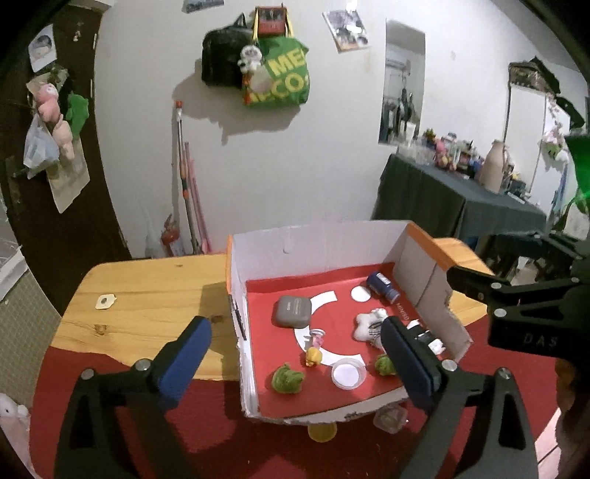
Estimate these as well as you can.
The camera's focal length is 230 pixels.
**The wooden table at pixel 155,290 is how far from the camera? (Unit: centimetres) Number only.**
35.6

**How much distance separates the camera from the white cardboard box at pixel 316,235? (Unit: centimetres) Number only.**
32.6

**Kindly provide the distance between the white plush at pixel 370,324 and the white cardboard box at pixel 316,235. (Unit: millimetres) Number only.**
149

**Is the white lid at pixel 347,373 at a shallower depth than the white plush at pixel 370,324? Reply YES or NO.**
YES

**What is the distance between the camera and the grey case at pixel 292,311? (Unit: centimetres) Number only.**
30.5

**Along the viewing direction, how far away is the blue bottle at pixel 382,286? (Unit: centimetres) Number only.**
33.8

